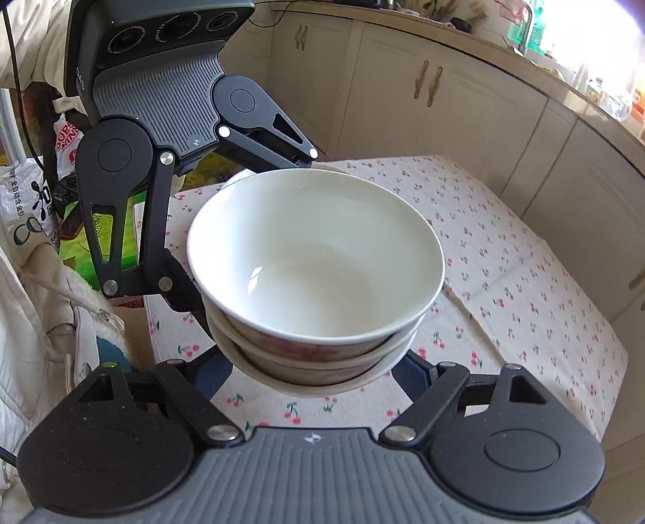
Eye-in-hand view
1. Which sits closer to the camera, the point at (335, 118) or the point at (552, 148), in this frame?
The point at (552, 148) is in front.
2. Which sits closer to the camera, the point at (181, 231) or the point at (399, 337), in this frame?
The point at (399, 337) is in front.
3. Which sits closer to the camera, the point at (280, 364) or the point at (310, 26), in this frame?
The point at (280, 364) is in front.
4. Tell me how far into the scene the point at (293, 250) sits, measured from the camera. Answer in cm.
The camera is 15.1 cm from the point at (293, 250).
